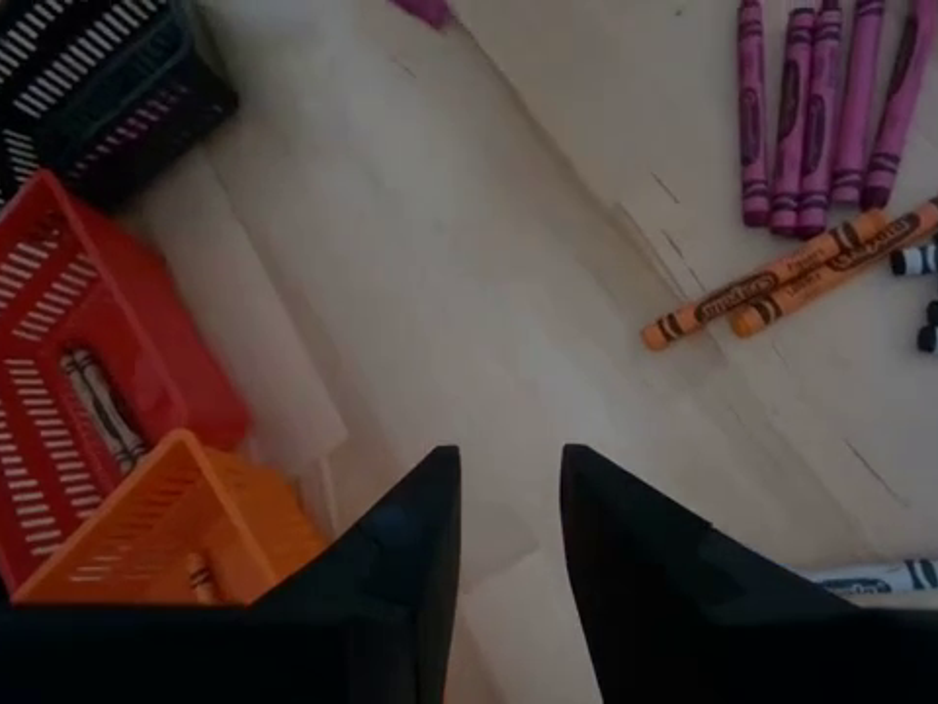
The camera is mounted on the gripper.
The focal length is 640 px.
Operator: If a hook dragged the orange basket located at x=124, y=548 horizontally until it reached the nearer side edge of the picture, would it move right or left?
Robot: left
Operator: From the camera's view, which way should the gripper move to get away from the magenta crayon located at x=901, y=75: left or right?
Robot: left
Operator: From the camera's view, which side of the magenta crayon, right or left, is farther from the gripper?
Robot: right
